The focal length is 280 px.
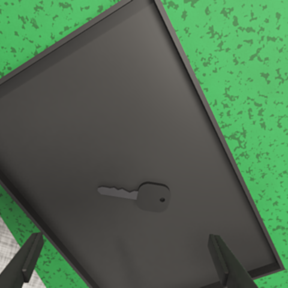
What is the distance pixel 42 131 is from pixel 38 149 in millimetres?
15

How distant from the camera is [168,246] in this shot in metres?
0.229

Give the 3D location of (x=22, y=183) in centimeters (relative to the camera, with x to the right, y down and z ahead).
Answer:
(-9.2, 3.0, 20.3)

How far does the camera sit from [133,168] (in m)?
0.198

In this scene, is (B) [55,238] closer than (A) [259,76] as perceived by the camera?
No

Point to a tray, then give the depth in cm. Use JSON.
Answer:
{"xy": [119, 136], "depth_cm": 18.8}

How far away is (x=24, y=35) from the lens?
16.3cm

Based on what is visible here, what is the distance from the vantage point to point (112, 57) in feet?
0.547

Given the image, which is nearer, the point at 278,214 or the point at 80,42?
the point at 80,42

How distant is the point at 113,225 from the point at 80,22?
0.150 meters

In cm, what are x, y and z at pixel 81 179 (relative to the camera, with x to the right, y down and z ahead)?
(-4.6, 2.6, 20.2)

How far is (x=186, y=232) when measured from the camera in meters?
0.223

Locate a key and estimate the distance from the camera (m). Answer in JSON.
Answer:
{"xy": [142, 195], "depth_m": 0.204}

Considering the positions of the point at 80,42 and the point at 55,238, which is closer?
the point at 80,42

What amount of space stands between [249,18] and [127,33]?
0.071 m

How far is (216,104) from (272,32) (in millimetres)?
51

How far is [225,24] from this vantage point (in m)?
0.164

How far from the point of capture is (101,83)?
173 mm

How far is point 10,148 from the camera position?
19.1cm
